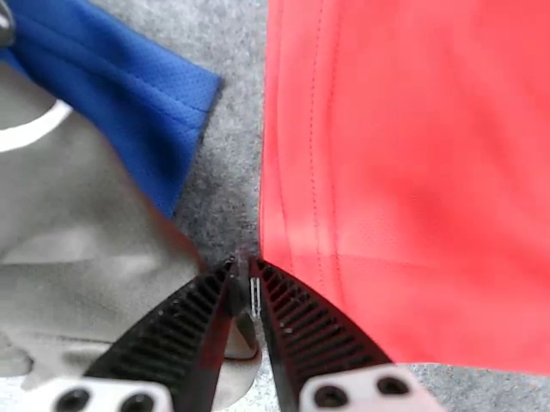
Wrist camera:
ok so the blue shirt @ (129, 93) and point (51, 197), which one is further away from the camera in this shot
the blue shirt @ (129, 93)
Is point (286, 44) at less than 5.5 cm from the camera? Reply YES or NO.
NO
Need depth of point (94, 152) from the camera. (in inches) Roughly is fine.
3 in
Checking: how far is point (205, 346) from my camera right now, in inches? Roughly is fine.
4 in
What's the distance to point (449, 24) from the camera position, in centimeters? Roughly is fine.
12 cm
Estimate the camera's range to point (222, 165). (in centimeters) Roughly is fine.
14 cm
